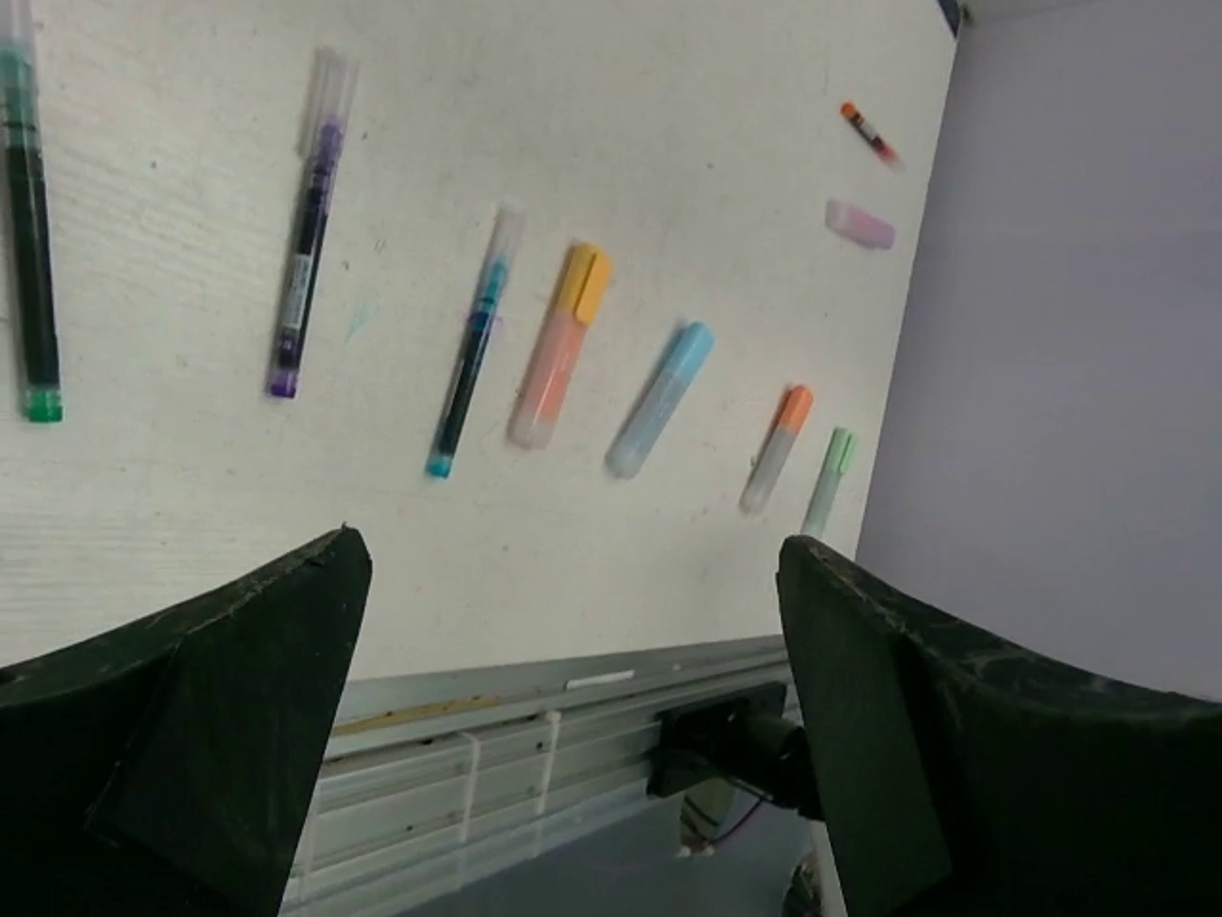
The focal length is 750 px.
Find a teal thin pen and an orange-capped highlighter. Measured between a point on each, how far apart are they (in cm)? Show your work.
Teal thin pen: at (35, 224), depth ≈ 23.5 cm
Orange-capped highlighter: at (587, 268), depth ≈ 41.6 cm
Gap in the image plane ≈ 17.6 cm
Depth gap = 41.6 - 23.5 = 18.1 cm
Distance = sqrt(gap in the image plane^2 + depth gap^2) = sqrt(17.6^2 + 18.1^2) = 25.2 cm
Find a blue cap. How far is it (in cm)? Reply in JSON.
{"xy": [694, 344], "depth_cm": 50.4}
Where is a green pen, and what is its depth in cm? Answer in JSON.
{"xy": [842, 447], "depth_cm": 73.1}
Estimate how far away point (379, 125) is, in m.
0.323
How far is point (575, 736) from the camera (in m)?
0.507
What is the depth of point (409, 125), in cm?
33.4
